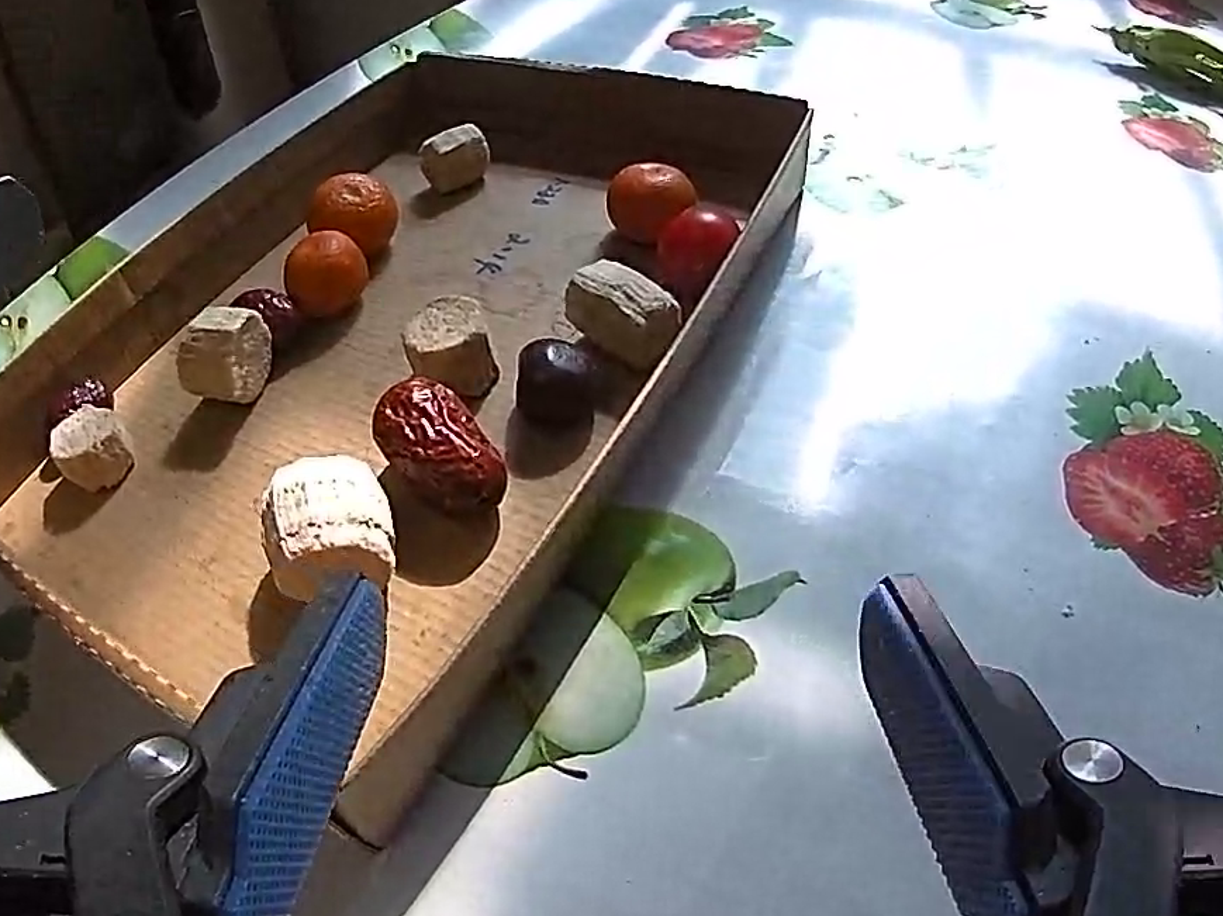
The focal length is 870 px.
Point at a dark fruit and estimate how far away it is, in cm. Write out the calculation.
Location: (558, 379)
Edge pixels: (556, 427), (560, 340)
Size in the image = sqrt((560 - 556)^2 + (427 - 340)^2) = 87 px
Actual size ≈ 2.5 cm
Depth = focal length * actual size / size in the image = 870 * 2.5 / 87 = 25.0 cm
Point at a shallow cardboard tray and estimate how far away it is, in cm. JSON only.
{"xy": [151, 569], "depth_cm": 22.4}
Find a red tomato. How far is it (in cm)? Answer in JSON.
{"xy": [698, 239], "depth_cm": 28.6}
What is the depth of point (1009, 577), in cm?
20.4
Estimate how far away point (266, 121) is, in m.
0.394
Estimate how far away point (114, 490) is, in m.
0.249
